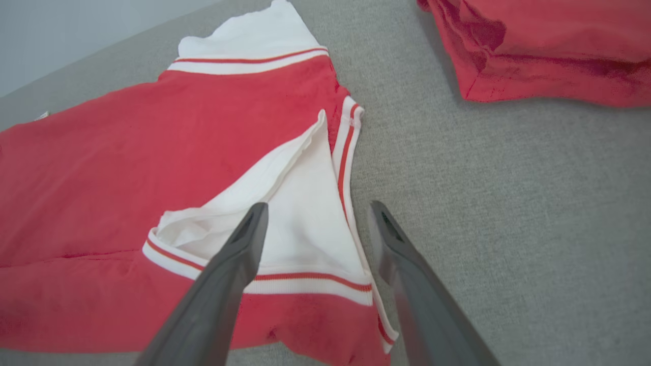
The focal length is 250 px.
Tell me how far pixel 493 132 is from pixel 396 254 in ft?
0.445

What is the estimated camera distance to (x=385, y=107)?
0.185 meters

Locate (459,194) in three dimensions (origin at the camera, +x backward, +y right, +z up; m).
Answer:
(-0.156, 0.084, 0.005)

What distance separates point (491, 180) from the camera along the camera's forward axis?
0.508 ft

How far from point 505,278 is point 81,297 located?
28.9 centimetres

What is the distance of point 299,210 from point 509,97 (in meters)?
0.151

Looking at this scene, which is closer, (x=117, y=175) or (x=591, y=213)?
(x=591, y=213)

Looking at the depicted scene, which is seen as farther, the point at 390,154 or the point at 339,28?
the point at 339,28

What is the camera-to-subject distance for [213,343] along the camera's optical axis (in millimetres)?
62

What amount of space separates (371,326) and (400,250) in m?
0.074

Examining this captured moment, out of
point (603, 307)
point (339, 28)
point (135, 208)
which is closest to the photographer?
point (603, 307)

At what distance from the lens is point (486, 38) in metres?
0.144

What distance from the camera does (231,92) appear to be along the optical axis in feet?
0.717

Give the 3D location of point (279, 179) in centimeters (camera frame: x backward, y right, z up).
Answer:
(-16.8, -3.1, 1.5)

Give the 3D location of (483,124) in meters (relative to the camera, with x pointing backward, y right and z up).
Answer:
(-0.167, 0.107, 0.052)

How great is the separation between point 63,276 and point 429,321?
0.263m

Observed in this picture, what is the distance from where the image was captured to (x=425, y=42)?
201 mm

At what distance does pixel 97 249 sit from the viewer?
0.198 metres

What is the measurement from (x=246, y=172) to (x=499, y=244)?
169mm

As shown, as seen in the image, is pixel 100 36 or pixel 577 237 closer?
pixel 577 237

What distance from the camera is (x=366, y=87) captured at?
0.641ft

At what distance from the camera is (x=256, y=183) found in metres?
0.172

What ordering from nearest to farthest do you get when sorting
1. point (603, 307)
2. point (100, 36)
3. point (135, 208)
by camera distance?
point (603, 307) → point (135, 208) → point (100, 36)
